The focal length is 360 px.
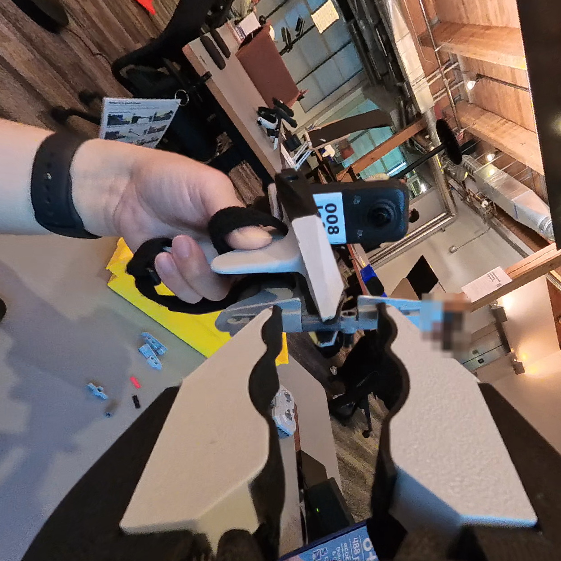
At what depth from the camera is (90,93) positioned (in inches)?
94.26

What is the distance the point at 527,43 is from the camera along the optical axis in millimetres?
2374

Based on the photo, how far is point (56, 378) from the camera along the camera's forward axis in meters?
0.395

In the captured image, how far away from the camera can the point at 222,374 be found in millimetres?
97

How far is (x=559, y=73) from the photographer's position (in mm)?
2449

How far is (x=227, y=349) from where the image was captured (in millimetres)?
108

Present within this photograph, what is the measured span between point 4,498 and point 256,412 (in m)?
0.330

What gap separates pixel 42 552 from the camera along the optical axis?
0.058 metres

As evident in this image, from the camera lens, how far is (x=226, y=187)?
0.757 feet

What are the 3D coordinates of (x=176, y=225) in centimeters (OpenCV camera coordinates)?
(-6.2, -2.9, 25.2)

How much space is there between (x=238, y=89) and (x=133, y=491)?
2.130 meters

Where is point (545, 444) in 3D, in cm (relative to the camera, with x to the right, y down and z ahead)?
(5.6, 3.5, 6.3)

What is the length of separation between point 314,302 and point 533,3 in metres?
3.076

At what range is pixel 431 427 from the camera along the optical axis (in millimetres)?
71

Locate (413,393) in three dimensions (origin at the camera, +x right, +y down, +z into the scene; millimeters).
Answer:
(34, 29, 83)
